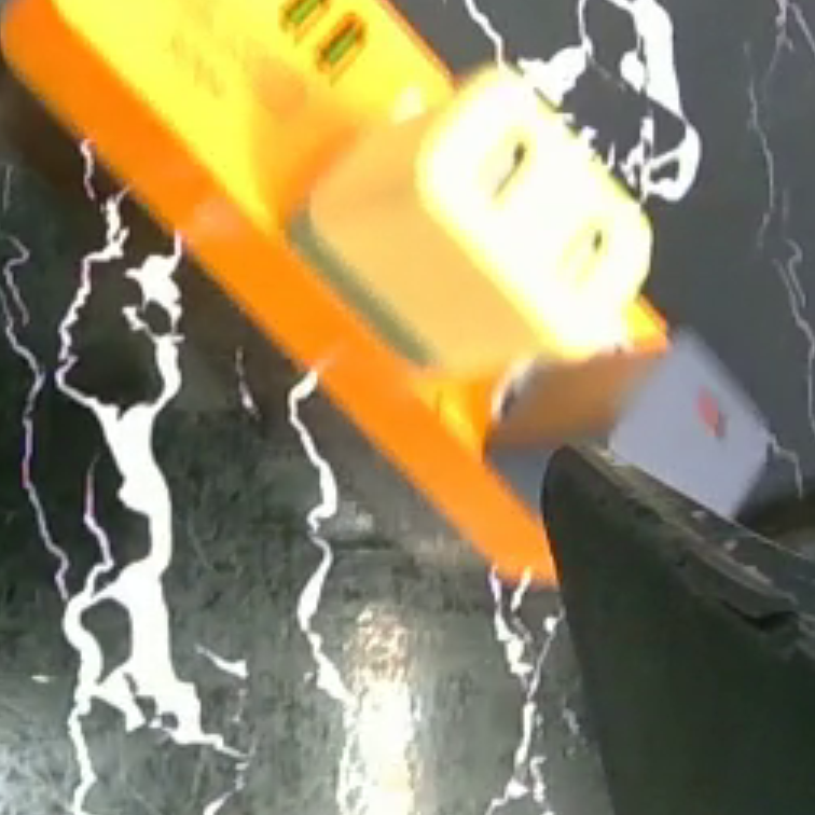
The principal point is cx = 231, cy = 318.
Operator: The camera defines the axes x right, y down, z forward. What's the position of the yellow plug relative to it in cm?
Robot: [3.3, -1.3, 17.8]
Operator: Assuming the axes x right, y down, z forward, what is the location of the orange socket strip in cm relative to the camera?
Robot: [-0.5, -4.7, 21.0]
